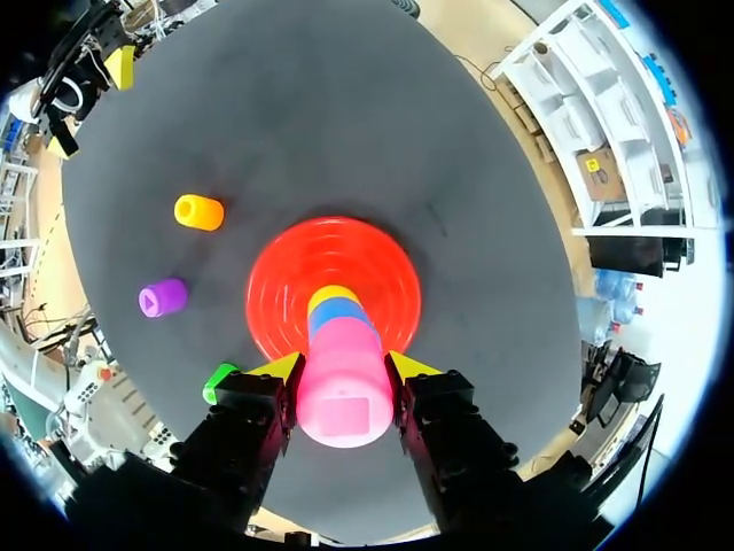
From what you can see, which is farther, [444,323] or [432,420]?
[444,323]

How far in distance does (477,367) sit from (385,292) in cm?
16.7

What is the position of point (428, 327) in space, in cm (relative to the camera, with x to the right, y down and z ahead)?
(8.0, 6.4, 24.6)

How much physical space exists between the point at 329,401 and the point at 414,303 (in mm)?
160

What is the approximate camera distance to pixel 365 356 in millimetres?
94

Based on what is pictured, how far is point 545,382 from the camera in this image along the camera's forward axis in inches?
10.71

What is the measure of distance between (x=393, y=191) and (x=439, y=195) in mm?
50

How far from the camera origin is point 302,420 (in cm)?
7.9

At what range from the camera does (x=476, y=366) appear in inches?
10.09

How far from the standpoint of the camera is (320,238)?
8.35 inches

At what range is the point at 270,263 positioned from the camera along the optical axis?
210mm

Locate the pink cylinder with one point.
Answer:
(343,390)

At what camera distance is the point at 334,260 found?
0.214 metres

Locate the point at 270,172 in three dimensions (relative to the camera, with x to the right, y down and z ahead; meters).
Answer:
(-0.084, -0.096, 0.221)

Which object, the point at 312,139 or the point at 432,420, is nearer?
the point at 432,420

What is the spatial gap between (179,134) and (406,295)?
32.3cm

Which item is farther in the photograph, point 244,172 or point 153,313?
point 244,172

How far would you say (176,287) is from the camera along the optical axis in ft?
0.689
